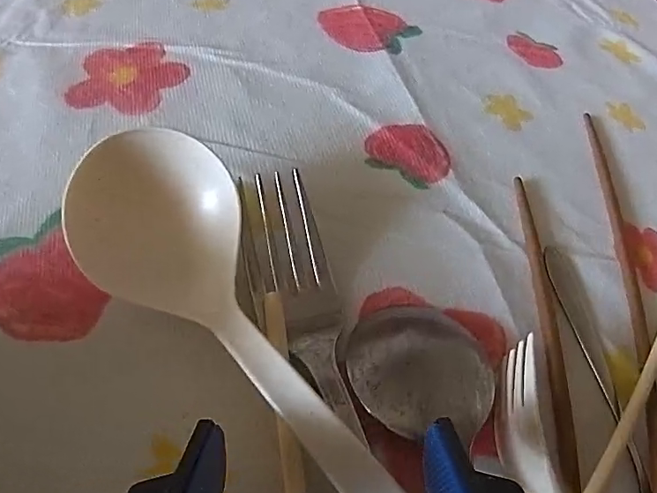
Operator: Reading the picture as a north-up map, is the round spoon at pixel (x=417, y=368) further north than the white spoon at pixel (x=148, y=201)?
Robot: No
Operator: In the image, which direction should the white spoon at pixel (x=148, y=201) be nudged to increase its distance from the round spoon at pixel (x=417, y=368), left or right?
Robot: Left
Operator: A person stands opposite the camera, facing it. Is 'reach right from the white spoon at pixel (x=148, y=201)' the right advice for getting the round spoon at pixel (x=417, y=368)?
Robot: No
Operator: Suppose the photo is turned upside down. Does the round spoon at pixel (x=417, y=368) end up nearer the bottom than the white spoon at pixel (x=148, y=201)?
Robot: No
